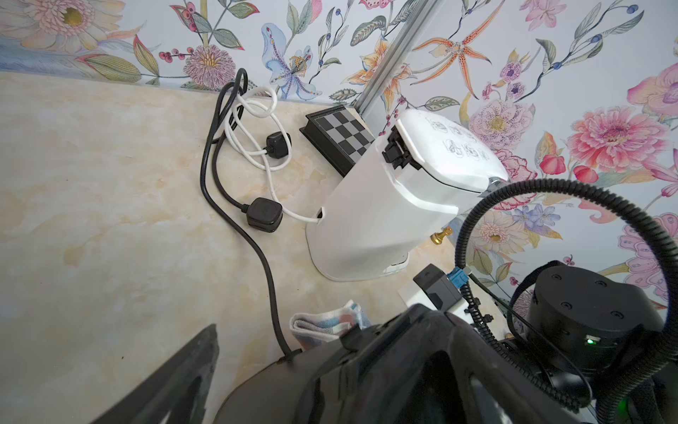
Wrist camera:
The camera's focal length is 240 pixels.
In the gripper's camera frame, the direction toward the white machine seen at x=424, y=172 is up.
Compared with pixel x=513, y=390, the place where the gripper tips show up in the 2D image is higher.
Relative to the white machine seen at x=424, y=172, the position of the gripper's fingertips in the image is lower.
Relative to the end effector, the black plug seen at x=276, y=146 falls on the left.
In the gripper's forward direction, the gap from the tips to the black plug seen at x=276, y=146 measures 36 cm.
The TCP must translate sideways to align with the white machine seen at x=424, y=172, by 9 cm to the right.
